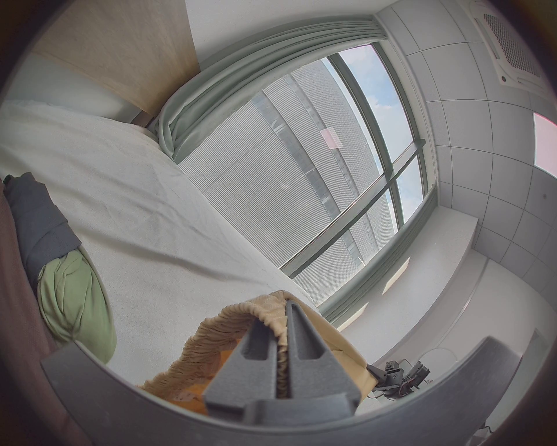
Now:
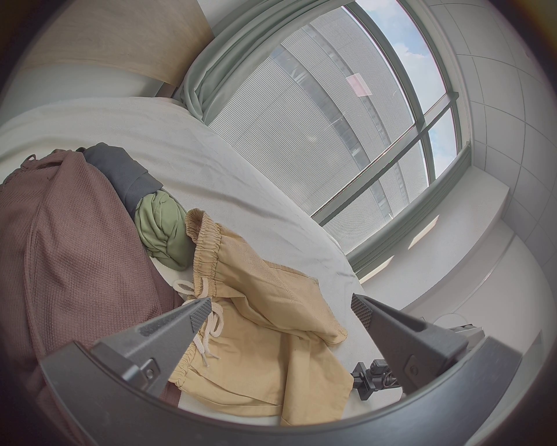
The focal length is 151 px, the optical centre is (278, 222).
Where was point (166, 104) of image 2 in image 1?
[136, 133]
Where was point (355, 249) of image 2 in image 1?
[327, 300]
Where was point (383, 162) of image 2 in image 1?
[354, 212]
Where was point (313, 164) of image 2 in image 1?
[283, 214]
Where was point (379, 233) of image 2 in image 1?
[351, 281]
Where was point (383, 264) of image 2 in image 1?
[358, 312]
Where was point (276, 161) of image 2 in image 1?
[245, 210]
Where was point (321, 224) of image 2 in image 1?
[292, 275]
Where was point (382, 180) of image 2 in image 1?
[352, 229]
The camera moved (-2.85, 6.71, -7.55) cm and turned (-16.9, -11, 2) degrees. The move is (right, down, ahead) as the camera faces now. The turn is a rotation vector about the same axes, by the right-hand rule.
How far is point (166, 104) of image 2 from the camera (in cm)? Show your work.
Match in image 1: (136, 133)
Lens distortion: too large to triangulate
Depth by eye ~ 52.4 cm
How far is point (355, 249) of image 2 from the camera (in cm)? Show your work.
Match in image 1: (327, 300)
Lens distortion: too large to triangulate
Depth by eye ~ 178.2 cm
